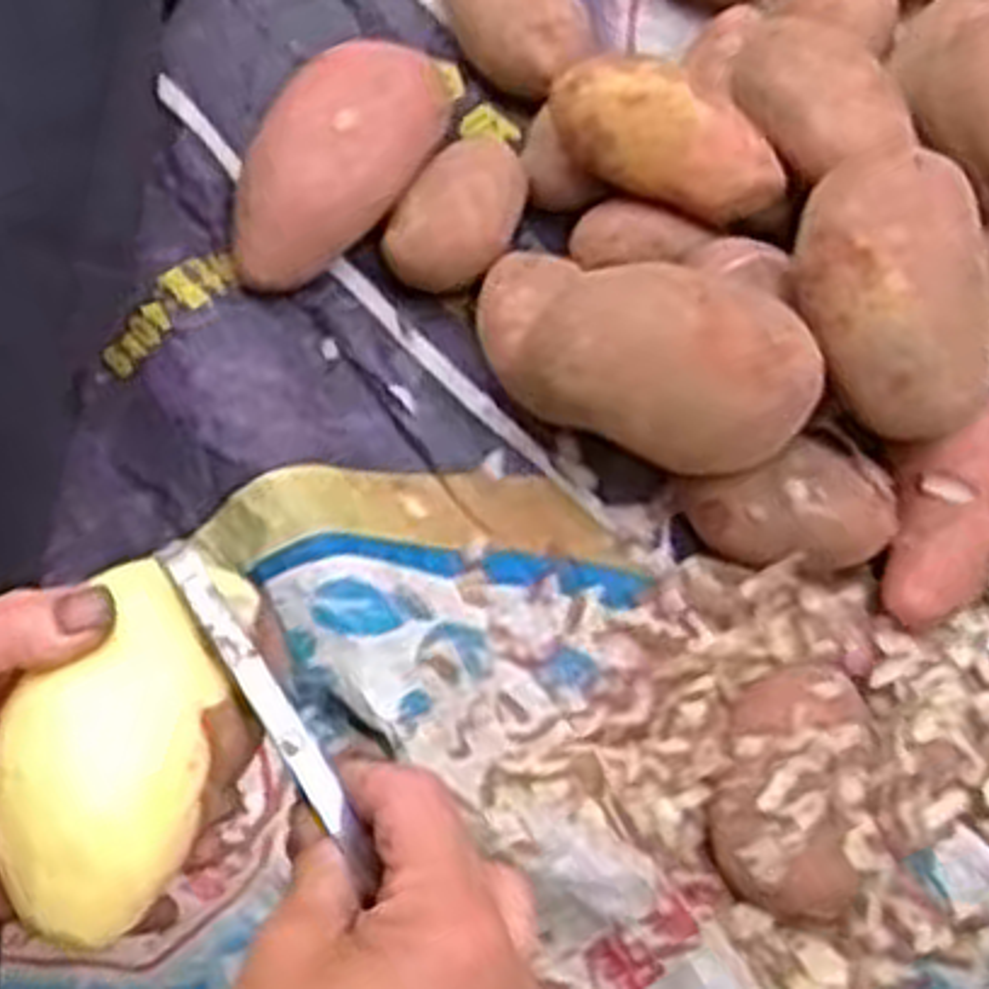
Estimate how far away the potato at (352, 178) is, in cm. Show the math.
Endpoints: (422, 51), (241, 282)
Physical size ≈ 14.6 cm
Size in pixels = √((422 − 241)² + (282 − 51)²) = 293 px
Focal length ≈ 1740 px
Distance = focal length × physical size / size in pixels = 1740 × 14.6 / 293 = 86.7 cm
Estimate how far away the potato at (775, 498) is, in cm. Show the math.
Endpoints: (676, 501), (896, 501)
Physical size ≈ 10.2 cm
Size in pixels = 896 − 676 = 220 px
Distance = focal length × physical size / size in pixels = 1740 × 10.2 / 220 = 80.7 cm
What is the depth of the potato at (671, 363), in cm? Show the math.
Endpoints: (481, 284), (810, 417)
Physical size ≈ 15.9 cm
Size in pixels = √((810 − 481)² + (417 − 284)²) = 355 px
Distance = focal length × physical size / size in pixels = 1740 × 15.9 / 355 = 77.9 cm
